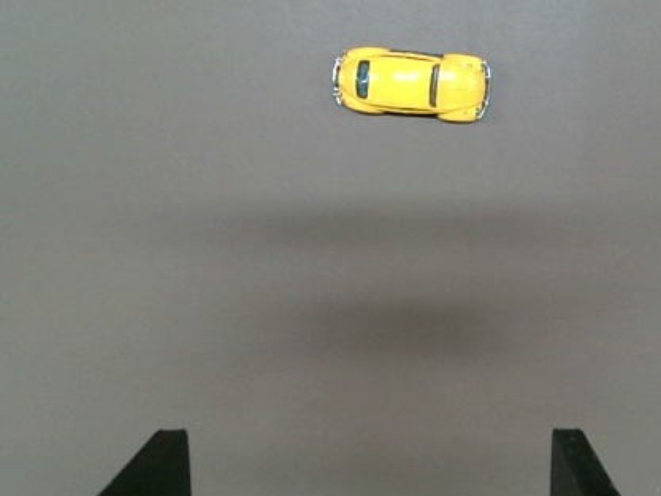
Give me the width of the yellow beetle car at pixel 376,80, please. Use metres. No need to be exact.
Approximately 0.04 metres
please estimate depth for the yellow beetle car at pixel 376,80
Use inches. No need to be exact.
Approximately 17 inches
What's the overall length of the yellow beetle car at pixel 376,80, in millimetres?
Approximately 111 millimetres
